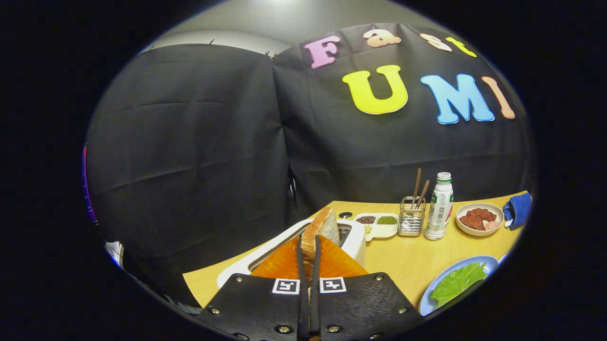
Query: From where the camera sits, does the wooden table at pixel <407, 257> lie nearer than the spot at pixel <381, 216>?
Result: Yes.
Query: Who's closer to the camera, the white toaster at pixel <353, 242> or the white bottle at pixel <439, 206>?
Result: I'd say the white toaster.
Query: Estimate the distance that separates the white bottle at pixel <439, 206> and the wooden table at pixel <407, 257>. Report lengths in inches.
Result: I'd say 6.3 inches.
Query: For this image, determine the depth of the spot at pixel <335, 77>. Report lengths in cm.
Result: About 72.8 centimeters.
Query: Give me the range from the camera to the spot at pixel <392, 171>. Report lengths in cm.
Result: Depth: 64.6 centimeters.
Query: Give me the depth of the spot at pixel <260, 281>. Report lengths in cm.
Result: That's 6.4 centimeters.
